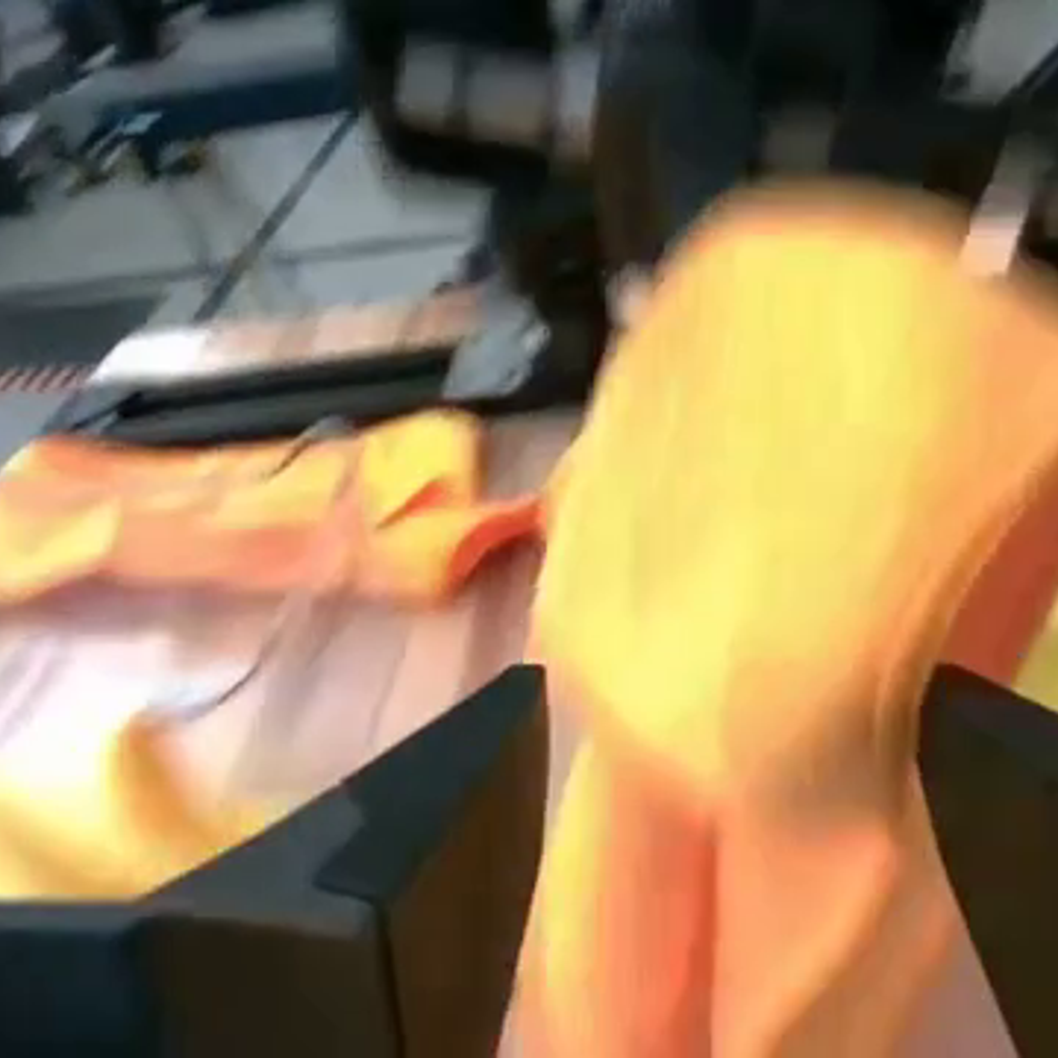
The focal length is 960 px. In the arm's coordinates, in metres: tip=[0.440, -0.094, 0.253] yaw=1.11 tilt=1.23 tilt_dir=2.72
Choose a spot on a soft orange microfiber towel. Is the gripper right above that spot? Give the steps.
Soft orange microfiber towel: at (859, 442)
Spot straight below the gripper: (737, 703)
Offset right in the picture: about 0.017 m
Offset up in the picture: about 0.017 m
Picture right, in the arm's axes = (cos(yaw), sin(yaw)) = (cos(1.11), sin(1.11)) = (0.445, 0.896)
Picture up, in the arm's axes = (-sin(yaw), cos(yaw)) = (-0.896, 0.445)
Move = offset right * picture right + offset up * picture up = 0.017 * (0.445, 0.896) + 0.017 * (-0.896, 0.445) = (-0.008, 0.023) m
New position = tip + move = (0.440, -0.094) + (-0.008, 0.023) = (0.432, -0.071) m
Distance to move = sqrt((-0.008)^2 + 0.023^2) = 0.024 m
Lined up (within 0.02 m)? 0.024 >= 0.02, so no
